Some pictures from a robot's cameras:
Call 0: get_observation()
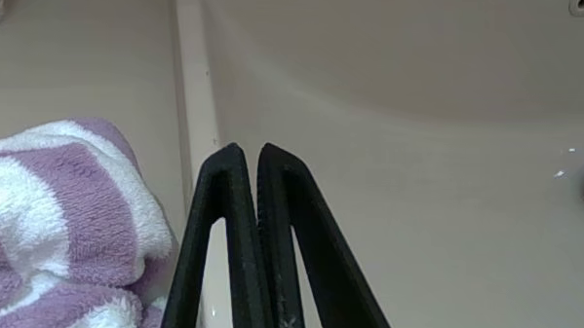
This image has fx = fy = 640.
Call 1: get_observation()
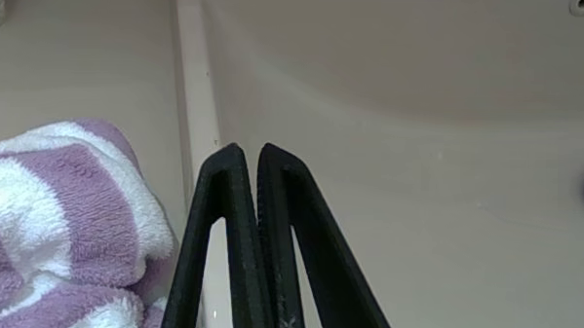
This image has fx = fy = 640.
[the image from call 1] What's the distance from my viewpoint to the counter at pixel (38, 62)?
0.481 m
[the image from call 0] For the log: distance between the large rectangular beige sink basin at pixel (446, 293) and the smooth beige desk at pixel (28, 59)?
0.351 m
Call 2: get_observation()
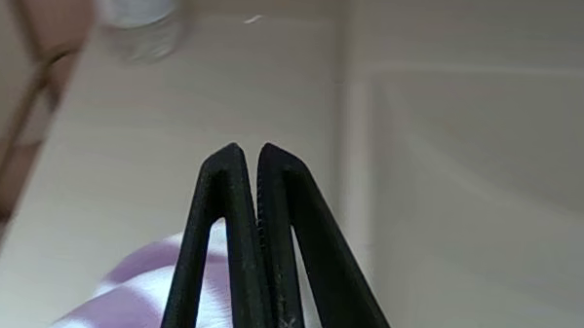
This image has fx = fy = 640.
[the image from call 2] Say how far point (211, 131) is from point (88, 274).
0.156 m
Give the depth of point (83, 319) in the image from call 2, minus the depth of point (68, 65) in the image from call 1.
-0.225 m
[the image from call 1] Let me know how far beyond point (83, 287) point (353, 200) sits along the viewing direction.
0.226 m
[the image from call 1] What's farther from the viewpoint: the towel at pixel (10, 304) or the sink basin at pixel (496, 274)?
the sink basin
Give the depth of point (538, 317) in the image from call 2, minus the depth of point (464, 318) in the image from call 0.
0.064 m
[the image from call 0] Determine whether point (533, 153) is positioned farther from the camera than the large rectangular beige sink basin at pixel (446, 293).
yes
